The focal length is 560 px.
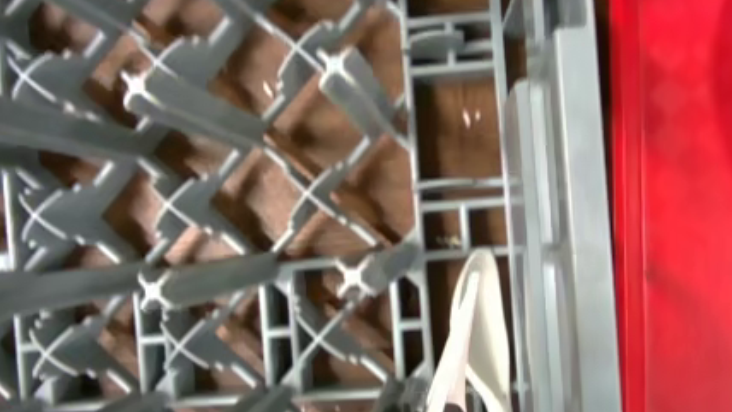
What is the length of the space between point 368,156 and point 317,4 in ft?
0.22

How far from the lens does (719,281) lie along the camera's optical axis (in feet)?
0.67

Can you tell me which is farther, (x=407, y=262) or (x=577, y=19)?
(x=407, y=262)

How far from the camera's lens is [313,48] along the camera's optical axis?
225 millimetres

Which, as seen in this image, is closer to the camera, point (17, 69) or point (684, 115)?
point (684, 115)

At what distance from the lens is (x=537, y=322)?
0.16m

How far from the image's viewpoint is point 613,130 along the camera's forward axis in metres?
0.21

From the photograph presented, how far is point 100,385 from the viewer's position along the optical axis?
24.3 centimetres

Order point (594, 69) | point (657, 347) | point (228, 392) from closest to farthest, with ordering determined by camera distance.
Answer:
point (594, 69) → point (657, 347) → point (228, 392)

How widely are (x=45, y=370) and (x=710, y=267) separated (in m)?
0.26

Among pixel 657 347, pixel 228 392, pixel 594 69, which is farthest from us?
pixel 228 392

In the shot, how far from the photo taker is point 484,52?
0.703ft

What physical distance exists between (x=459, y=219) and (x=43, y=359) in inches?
6.55

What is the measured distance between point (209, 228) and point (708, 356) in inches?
8.00

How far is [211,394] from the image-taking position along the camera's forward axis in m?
0.23

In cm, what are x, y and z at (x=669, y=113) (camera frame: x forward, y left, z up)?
(20.9, -12.0, 3.7)

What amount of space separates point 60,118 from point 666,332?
231mm

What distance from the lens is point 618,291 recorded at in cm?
20.4

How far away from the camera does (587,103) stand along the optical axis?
124 mm

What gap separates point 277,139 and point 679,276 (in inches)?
6.77

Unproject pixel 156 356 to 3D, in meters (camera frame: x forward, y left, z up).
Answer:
(0.234, 0.085, -0.062)

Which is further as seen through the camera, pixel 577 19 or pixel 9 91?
pixel 9 91

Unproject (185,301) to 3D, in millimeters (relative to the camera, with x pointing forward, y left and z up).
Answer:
(158, 49, -27)
